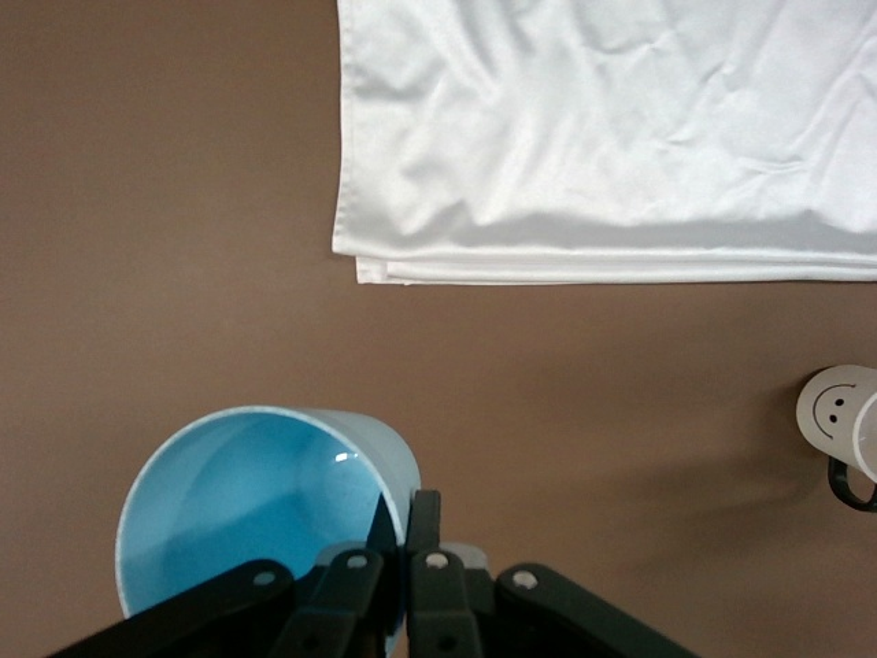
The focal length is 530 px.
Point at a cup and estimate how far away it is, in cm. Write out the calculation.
Position in the image: (839, 400)
Endpoints: (836, 366), (836, 495)
Span in pixels = 495 - 366 = 129 px
True span ~ 12.1 cm
Distance from the camera = focal length * true span / span in pixels = 530 * 12.1 / 129 = 49.7 cm
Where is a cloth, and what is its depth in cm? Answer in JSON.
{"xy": [530, 140], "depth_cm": 48.9}
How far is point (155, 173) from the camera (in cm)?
51.4
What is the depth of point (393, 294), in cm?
51.4
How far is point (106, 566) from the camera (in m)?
0.561
